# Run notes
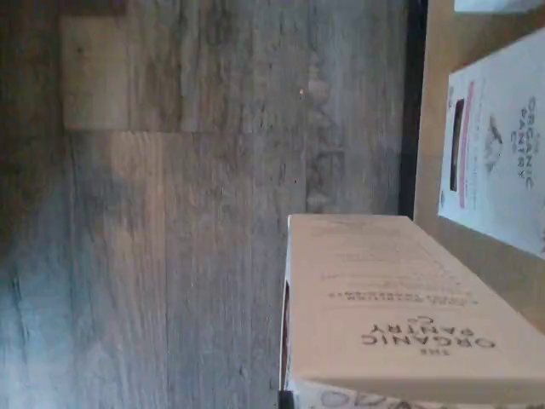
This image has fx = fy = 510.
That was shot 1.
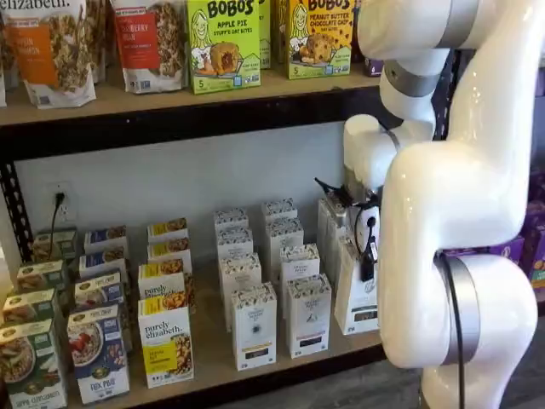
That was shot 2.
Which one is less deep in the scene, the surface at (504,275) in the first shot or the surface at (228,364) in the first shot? Looks like the surface at (504,275) in the first shot.
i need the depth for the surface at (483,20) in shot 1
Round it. Estimated at 43 centimetres.
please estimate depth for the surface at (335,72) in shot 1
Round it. 50 centimetres.
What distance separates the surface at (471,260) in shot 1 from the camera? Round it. 46 centimetres, roughly.
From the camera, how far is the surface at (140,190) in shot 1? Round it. The camera is 52 centimetres from the surface at (140,190) in shot 1.
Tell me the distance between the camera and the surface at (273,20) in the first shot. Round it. It's about 50 centimetres away.
